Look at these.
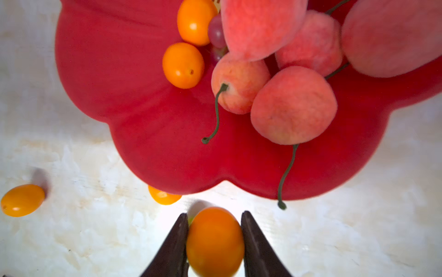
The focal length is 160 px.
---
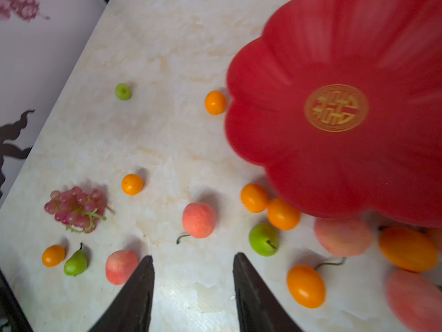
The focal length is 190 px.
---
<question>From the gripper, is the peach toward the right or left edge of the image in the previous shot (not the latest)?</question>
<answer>right</answer>
